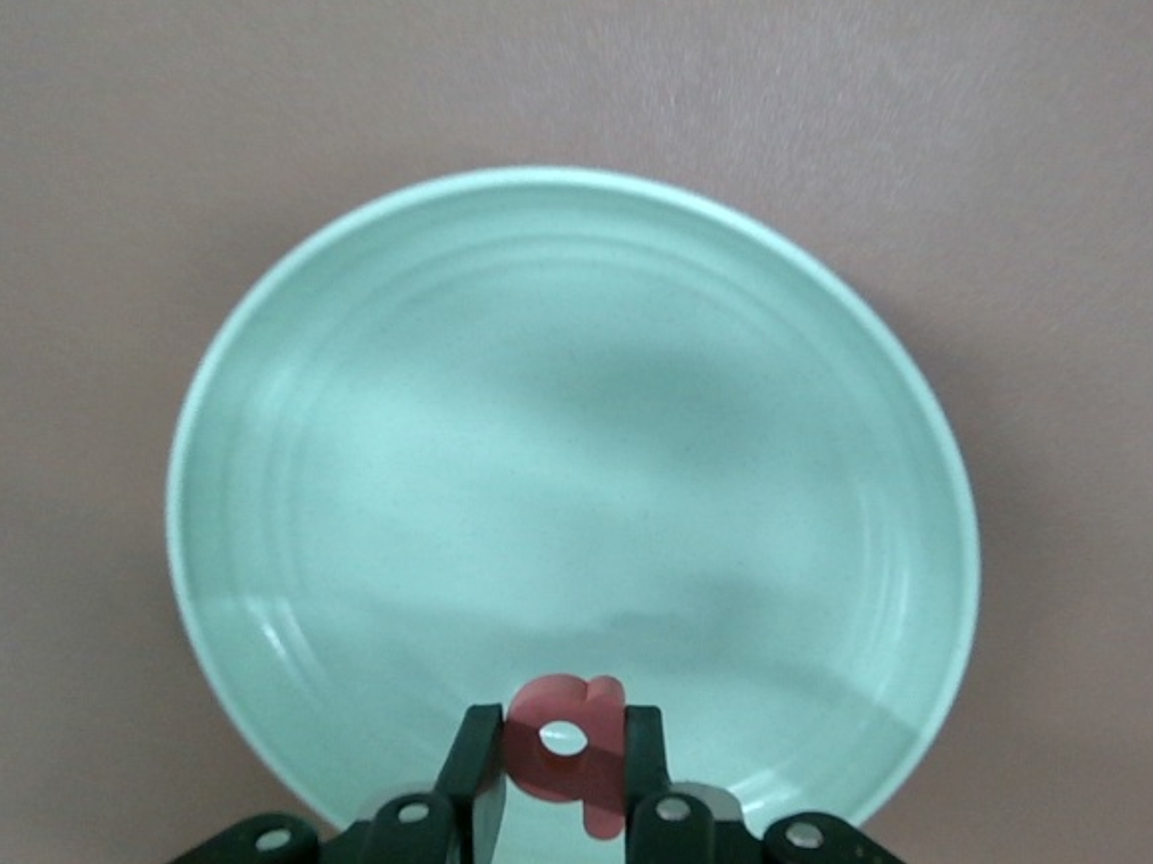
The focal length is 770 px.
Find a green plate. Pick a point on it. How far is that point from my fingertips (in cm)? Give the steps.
Where the fingertips would meet: pixel (561, 750), depth: about 16.4 cm
Green plate: pixel (534, 422), depth: about 19.3 cm
Forward = object depth - fingertip depth = 19.3 - 16.4 = 2.9 cm
Right of the fingertips: about -0.8 cm
Down from the fingertips: about -7.2 cm
Distance = sqrt(forward^2 + right^2 + down^2) = sqrt(2.9^2 + (-0.8)^2 + (-7.2)^2) = 7.8 cm
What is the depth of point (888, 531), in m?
0.184
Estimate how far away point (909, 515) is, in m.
0.179
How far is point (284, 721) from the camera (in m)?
0.210
